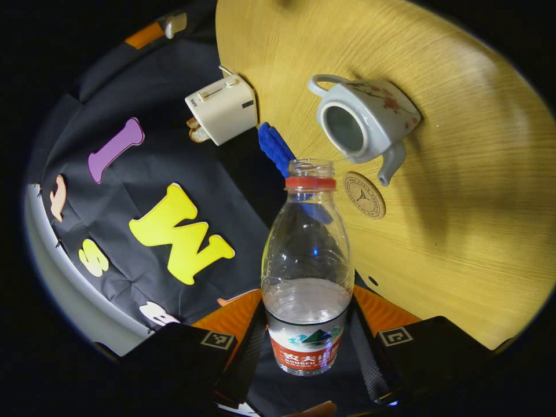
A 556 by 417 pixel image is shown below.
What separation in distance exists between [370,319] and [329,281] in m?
0.036

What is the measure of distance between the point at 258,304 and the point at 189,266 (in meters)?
0.634

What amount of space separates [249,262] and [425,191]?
606 mm

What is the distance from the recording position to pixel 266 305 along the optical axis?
0.096 meters

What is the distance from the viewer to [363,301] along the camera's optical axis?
0.309 ft

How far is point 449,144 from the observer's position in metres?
0.082

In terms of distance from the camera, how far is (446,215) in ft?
0.406

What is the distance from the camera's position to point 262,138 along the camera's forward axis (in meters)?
0.496

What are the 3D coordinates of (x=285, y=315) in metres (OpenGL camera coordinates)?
(0.002, -0.067, -0.086)

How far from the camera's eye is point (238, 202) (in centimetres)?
59.0

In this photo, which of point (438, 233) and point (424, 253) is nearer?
point (438, 233)

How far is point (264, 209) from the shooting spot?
1.981 feet

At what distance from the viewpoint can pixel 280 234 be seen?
0.309 ft

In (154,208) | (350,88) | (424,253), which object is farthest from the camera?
(154,208)

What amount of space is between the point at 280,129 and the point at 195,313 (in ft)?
2.956

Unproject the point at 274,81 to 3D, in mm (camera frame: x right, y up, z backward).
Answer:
(-18, 256, -259)

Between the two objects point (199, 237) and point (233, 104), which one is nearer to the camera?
point (233, 104)

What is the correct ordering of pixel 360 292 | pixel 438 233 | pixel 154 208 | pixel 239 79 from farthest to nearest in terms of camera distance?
pixel 154 208
pixel 239 79
pixel 438 233
pixel 360 292

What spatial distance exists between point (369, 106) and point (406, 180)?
12.5 centimetres

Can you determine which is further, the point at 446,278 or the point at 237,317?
the point at 446,278

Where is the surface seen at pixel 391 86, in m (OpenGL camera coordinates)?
(0.069, 0.093, -0.078)

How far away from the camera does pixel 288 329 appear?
8.6 centimetres

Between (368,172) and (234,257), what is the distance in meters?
0.553
